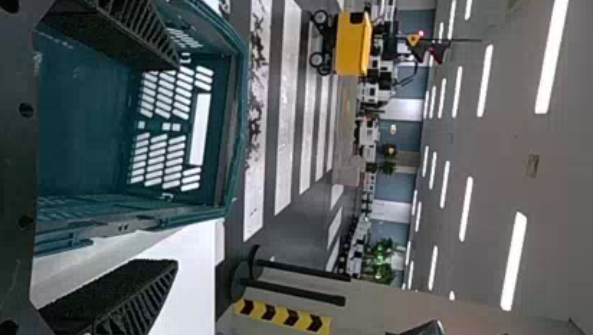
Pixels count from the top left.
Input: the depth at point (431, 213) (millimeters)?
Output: Roughly 9558 mm
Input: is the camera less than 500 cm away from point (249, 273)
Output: Yes
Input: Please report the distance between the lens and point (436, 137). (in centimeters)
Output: Roughly 1007.3 cm
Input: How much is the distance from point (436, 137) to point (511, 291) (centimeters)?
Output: Roughly 719.2 cm
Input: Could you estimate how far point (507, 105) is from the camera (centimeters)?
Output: Roughly 443.0 cm
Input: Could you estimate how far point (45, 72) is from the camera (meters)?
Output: Roughly 0.300 m
